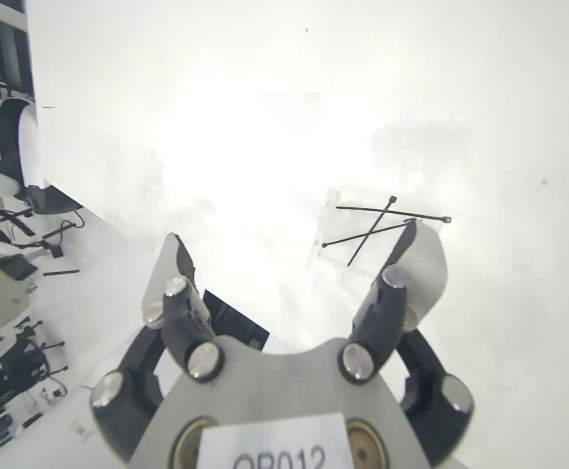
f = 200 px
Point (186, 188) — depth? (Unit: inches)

It's roughly 11.9 in from the lens.

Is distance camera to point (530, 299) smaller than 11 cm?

No.

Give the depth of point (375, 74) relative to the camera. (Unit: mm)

Its depth is about 183 mm.

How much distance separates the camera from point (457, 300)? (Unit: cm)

Roughly 19.5 cm from the viewpoint.

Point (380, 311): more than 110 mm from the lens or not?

No.

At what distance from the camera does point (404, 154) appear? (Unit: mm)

Estimated at 187 mm.

